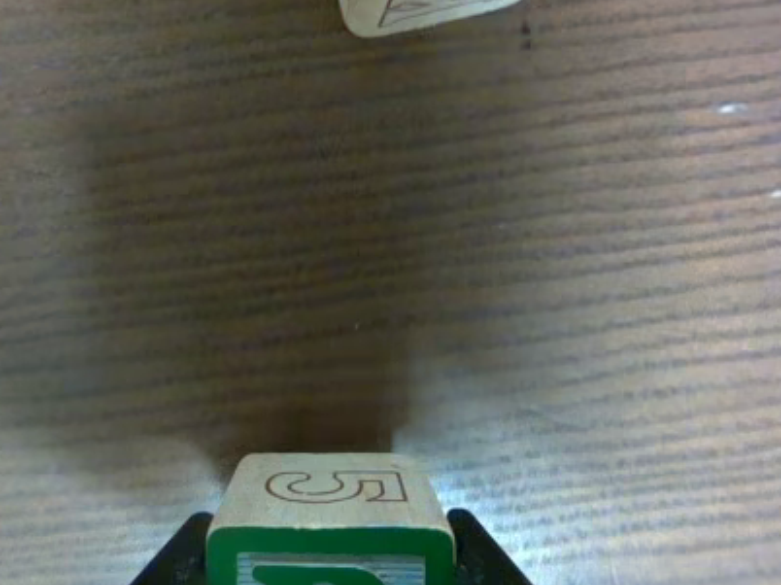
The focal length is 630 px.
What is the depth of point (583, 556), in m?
0.122
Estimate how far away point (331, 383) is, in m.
0.114
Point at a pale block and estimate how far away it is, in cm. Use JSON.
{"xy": [333, 541], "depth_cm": 7.5}
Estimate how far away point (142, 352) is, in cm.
11.2
